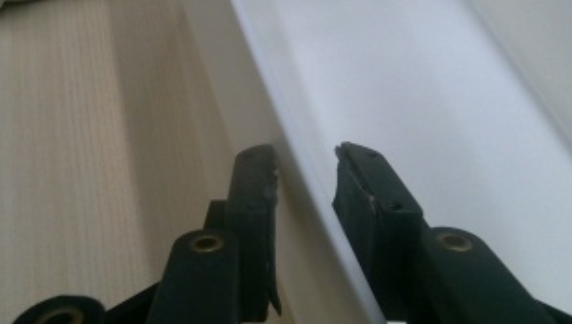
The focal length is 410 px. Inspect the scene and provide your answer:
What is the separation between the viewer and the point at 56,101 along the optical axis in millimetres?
171

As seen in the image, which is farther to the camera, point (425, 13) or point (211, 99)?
point (425, 13)

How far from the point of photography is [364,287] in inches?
2.88

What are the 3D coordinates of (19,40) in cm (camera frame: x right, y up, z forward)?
(-12.3, 5.6, 17.8)

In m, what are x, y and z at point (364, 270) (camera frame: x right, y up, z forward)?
(0.015, -0.021, 0.081)

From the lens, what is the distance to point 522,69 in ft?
0.762

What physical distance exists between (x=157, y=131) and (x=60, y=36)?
2.68 inches

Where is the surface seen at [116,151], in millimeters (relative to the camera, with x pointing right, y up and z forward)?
(-72, 4, 168)

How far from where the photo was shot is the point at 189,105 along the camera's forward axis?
18.4 centimetres

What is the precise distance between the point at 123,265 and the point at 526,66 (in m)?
0.232

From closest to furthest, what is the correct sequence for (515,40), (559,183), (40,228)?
1. (40,228)
2. (559,183)
3. (515,40)

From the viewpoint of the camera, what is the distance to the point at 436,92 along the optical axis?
0.718 ft

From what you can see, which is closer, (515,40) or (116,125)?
(116,125)

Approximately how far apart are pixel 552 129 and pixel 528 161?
2.8 centimetres

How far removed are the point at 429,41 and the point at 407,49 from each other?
0.053 ft

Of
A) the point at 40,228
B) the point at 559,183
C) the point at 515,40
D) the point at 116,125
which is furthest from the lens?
the point at 515,40

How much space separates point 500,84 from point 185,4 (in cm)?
17.7

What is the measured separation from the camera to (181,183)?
6.62 inches

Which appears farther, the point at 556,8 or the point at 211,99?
the point at 556,8

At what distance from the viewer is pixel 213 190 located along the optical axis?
170 mm

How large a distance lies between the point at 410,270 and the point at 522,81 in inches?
7.92

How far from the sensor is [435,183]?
0.637 ft

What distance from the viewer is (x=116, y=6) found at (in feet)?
0.647
